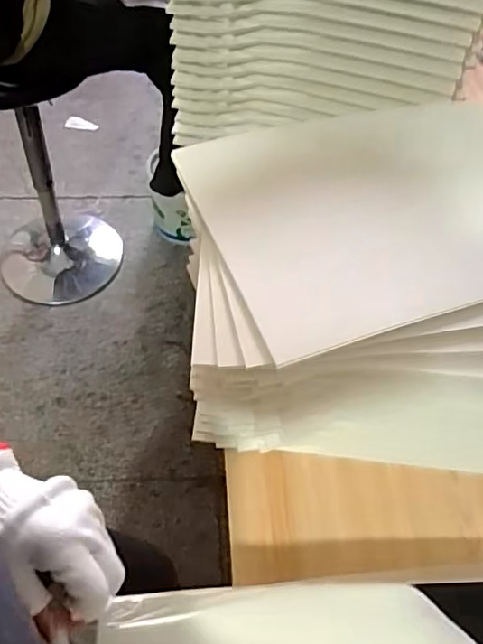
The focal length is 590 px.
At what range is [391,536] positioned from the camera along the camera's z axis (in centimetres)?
58.9

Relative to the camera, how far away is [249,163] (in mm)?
577

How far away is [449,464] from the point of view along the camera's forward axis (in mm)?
616

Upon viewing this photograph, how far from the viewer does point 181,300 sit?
5.888 feet

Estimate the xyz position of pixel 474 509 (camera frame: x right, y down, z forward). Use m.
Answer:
(0.230, 0.186, 0.605)

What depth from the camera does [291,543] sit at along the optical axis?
0.576 meters

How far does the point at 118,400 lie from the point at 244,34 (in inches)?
42.35

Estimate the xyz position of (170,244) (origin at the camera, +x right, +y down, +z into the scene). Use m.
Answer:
(-0.243, -0.261, 1.940)

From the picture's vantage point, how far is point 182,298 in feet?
5.905

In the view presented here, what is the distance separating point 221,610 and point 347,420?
199 millimetres

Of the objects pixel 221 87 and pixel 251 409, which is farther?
pixel 221 87

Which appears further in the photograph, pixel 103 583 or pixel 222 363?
pixel 222 363

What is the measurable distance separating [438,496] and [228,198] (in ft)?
1.193

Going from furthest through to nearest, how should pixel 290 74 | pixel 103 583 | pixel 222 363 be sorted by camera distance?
pixel 290 74
pixel 222 363
pixel 103 583

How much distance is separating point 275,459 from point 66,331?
1.242 meters

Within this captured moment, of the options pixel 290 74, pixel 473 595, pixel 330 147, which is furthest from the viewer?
pixel 290 74

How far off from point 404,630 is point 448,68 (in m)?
0.645

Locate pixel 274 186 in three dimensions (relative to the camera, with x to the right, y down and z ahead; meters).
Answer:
(0.030, -0.130, 0.559)

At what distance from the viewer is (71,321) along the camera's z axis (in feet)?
5.711

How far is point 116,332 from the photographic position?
172.6 cm

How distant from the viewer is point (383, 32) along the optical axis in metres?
0.744

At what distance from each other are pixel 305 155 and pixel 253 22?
27.0cm

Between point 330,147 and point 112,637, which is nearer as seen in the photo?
point 112,637
